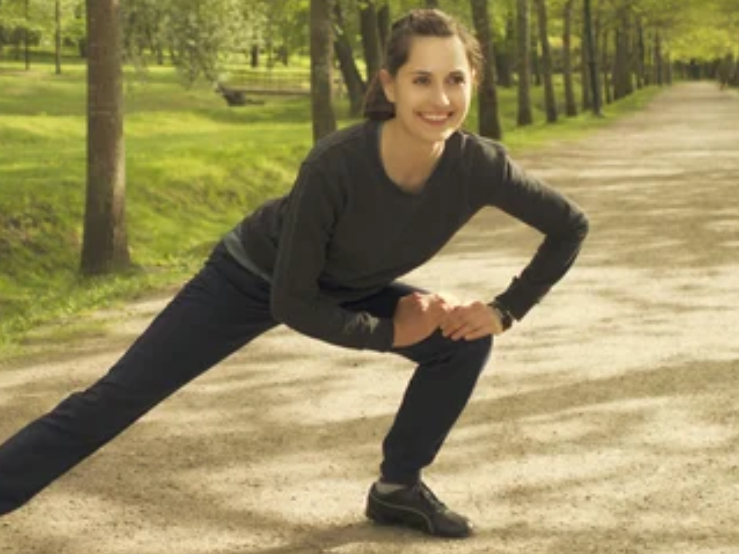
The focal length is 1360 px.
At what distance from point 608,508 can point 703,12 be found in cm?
5409

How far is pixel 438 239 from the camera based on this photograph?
402 cm

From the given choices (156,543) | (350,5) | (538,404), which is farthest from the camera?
(350,5)

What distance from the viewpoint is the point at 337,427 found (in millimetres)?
5984

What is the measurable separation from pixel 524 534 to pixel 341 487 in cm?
82

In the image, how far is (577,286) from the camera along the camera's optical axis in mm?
9786

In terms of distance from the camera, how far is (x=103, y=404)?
408cm

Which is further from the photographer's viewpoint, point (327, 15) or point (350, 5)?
point (350, 5)

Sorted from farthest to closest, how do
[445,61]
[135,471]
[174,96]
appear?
[174,96] > [135,471] > [445,61]

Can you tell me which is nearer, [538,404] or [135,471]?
[135,471]

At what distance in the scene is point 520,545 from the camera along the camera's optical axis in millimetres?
4435

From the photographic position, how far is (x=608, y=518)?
4.73 meters

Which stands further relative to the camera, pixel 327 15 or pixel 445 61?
pixel 327 15

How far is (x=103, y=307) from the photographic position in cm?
938

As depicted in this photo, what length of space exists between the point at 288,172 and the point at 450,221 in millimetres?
15409

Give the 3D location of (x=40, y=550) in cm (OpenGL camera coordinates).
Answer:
(-106, -88, -436)

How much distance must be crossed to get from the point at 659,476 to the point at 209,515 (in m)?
1.71

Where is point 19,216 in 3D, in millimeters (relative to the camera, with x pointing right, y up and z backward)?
(-3722, 638, -14281)

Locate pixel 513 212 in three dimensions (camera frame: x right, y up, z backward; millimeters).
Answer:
(428, 195, -4089)

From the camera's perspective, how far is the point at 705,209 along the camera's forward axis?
14433mm

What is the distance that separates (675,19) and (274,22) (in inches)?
951

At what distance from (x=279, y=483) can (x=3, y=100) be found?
115 feet

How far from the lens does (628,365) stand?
7192 millimetres
